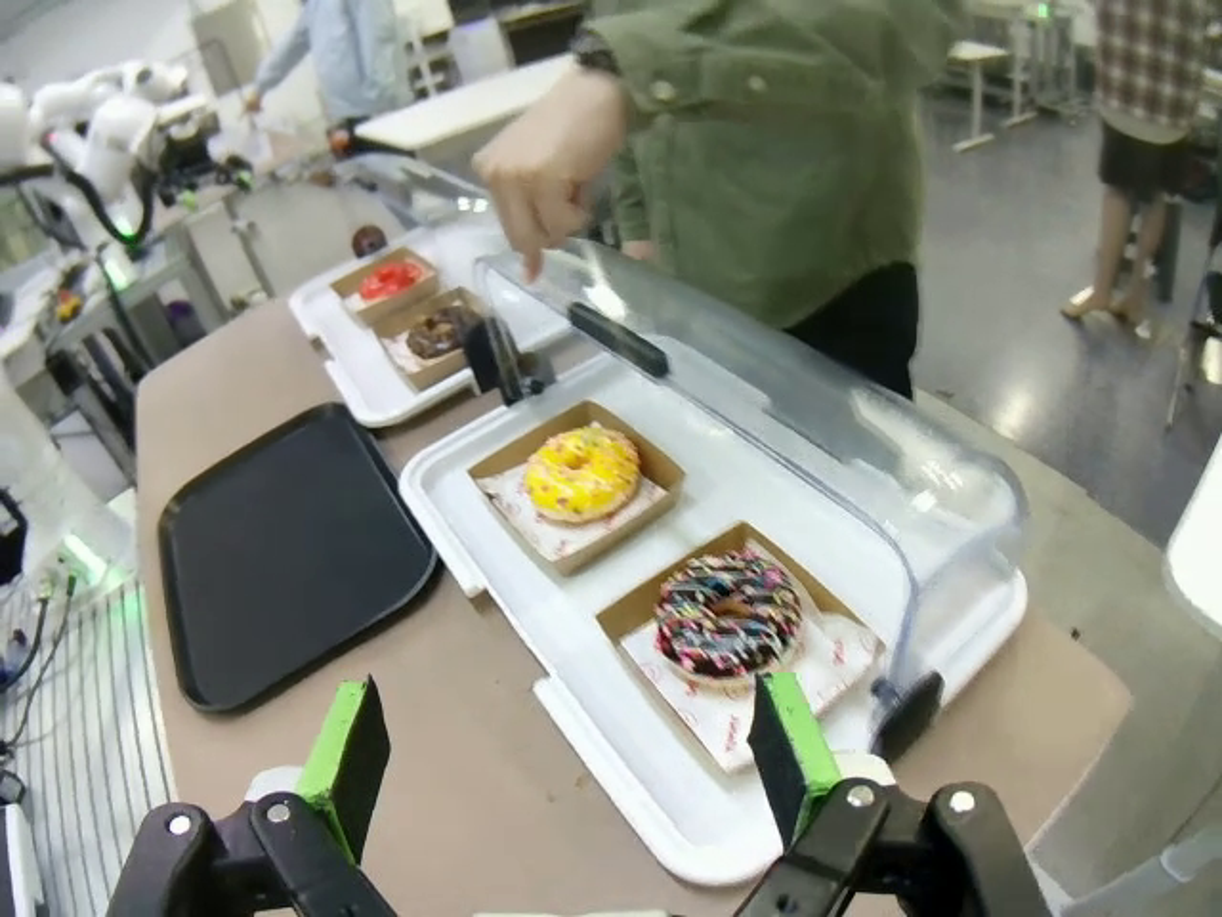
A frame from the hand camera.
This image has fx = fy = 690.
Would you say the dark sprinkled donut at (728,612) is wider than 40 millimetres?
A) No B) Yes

B

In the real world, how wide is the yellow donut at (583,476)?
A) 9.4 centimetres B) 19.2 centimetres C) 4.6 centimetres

A

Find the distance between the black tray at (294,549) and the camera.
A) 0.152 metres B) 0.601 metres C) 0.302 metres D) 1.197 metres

B

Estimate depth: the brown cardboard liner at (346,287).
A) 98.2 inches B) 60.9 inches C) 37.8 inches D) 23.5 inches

C

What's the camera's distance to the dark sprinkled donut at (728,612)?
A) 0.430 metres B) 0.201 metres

A

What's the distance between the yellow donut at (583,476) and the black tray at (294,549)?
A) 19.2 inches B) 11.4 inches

B

